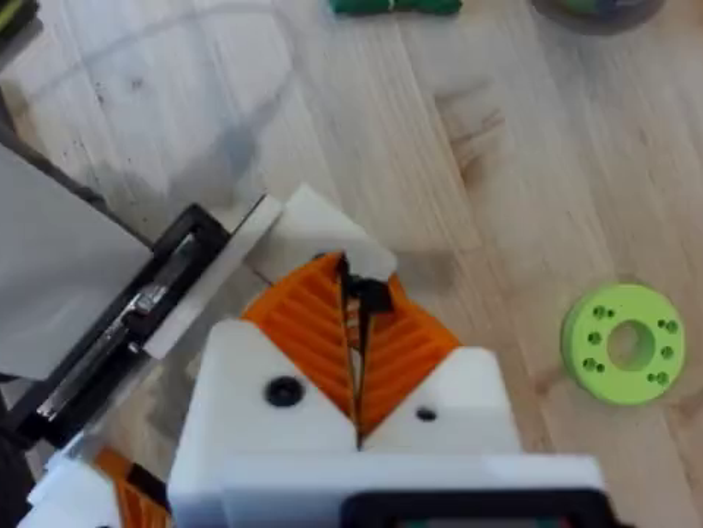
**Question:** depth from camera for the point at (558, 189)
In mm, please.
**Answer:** Approximately 406 millimetres.

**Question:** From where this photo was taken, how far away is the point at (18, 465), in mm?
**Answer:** Approximately 1205 millimetres.

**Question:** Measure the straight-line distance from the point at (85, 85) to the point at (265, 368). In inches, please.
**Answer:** Approximately 13.1 inches.

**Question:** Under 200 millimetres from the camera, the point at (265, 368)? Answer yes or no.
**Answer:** Yes.

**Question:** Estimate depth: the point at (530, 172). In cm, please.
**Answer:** Approximately 40.4 centimetres.

